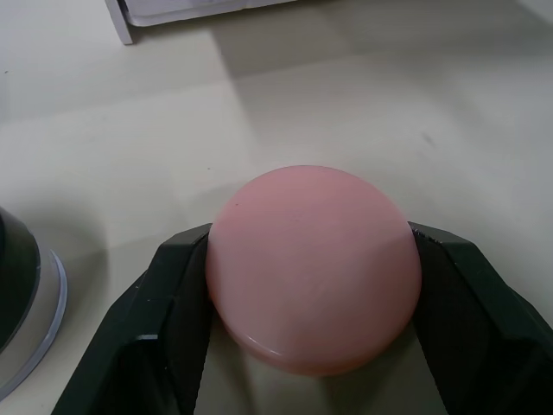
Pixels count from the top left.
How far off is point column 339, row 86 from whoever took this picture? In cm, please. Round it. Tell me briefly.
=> 15 cm.
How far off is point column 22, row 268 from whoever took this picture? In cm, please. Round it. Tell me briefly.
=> Estimated at 8 cm.
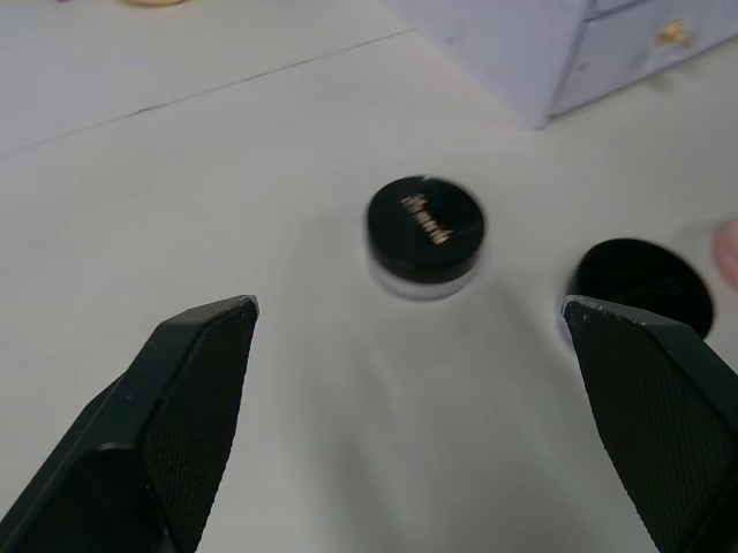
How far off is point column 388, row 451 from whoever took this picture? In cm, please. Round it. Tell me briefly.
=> 16 cm.
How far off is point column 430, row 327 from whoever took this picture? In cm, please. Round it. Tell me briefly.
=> Estimated at 19 cm.
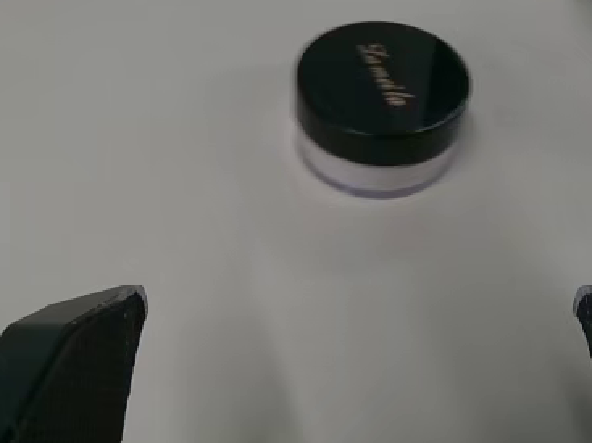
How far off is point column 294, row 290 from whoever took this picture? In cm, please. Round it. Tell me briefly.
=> 17 cm.
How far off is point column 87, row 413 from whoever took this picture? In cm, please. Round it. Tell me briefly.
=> Estimated at 7 cm.
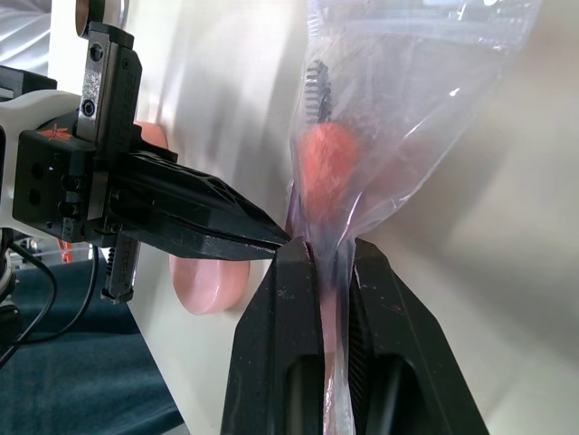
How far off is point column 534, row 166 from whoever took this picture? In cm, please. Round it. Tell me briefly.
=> 8 cm.
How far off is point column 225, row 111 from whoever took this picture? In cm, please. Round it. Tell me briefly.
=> Estimated at 19 cm.
